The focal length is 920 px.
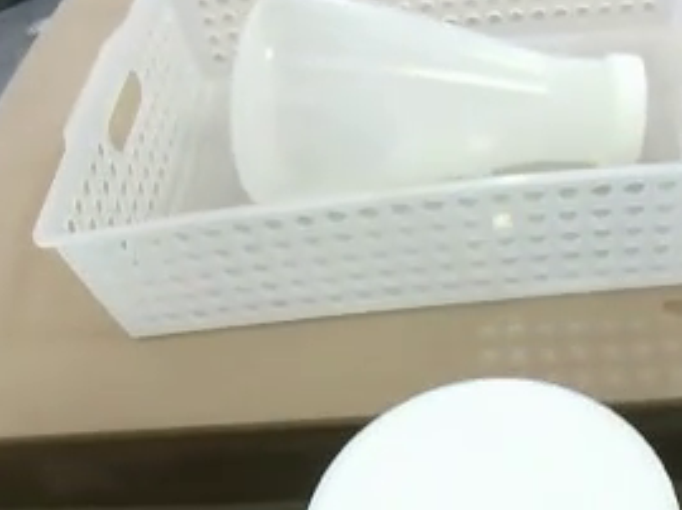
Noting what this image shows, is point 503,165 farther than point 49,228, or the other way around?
point 503,165

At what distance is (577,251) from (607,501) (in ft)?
0.787

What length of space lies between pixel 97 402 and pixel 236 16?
227 millimetres

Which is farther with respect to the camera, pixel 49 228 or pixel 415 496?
pixel 49 228

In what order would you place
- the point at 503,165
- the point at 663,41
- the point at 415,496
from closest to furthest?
the point at 415,496, the point at 503,165, the point at 663,41

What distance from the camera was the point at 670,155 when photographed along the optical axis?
39.7 centimetres

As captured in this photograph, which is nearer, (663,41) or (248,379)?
(248,379)

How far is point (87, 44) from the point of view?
603 mm

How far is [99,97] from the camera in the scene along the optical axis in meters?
0.407

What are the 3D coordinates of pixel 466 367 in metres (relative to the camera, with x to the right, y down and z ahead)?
(0.047, 0.042, 0.343)

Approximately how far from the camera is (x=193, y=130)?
487 millimetres

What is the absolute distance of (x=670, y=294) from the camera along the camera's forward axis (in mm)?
344

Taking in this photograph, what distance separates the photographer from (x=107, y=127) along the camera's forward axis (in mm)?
408

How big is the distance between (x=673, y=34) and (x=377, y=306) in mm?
229

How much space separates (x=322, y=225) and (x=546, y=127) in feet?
0.366

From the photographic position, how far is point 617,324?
0.340 m

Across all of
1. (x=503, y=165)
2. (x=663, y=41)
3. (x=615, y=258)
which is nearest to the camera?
(x=615, y=258)

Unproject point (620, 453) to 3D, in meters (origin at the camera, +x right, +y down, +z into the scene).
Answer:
(0.034, 0.024, 0.108)

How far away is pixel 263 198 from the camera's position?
390mm

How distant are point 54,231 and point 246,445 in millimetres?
116

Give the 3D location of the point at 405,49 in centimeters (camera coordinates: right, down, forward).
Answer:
(2.5, -8.6, 37.5)

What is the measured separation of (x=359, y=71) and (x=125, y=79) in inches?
4.83

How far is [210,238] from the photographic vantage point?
339 mm
